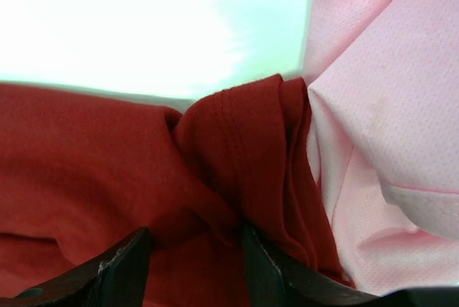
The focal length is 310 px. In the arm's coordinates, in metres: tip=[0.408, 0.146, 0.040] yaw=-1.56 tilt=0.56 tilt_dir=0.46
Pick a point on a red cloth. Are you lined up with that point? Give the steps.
Red cloth: pixel (60, 172)
Going straight down, the gripper lands at: (196, 233)
Offset right in the picture ≈ -0.066 m
Offset up in the picture ≈ 0.028 m
Picture right, in the arm's axes = (cos(yaw), sin(yaw)) = (cos(-1.56), sin(-1.56)) = (0.011, -1.000)
Picture up, in the arm's axes = (-sin(yaw), cos(yaw)) = (1.000, 0.011)
Move = offset right × picture right + offset up × picture up = -0.066 × (0.011, -1.000) + 0.028 × (1.000, 0.011) = (0.027, 0.066) m
New position = tip + move = (0.408, 0.146) + (0.027, 0.066) = (0.435, 0.212) m
Length of the move = √(0.027² + 0.066²) = 0.071 m
Lined up (within 0.02 m)? 0.071 ≥ 0.02, so no
